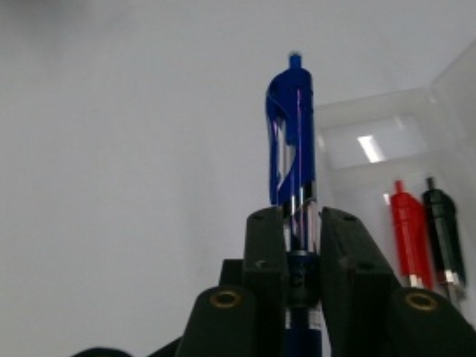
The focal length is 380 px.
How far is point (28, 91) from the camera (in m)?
0.250
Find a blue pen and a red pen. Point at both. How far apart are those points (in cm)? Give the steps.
Blue pen: pixel (289, 100), depth ≈ 11.7 cm
Red pen: pixel (408, 212), depth ≈ 19.1 cm
Gap across the image ≈ 7.4 cm
Depth gap = 19.1 - 11.7 = 7.4 cm
Straight-line distance = √(gap across the image² + depth gap²) = √(7.4² + 7.4²) = 10.5 cm
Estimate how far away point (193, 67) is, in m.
0.254
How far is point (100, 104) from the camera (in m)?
0.243
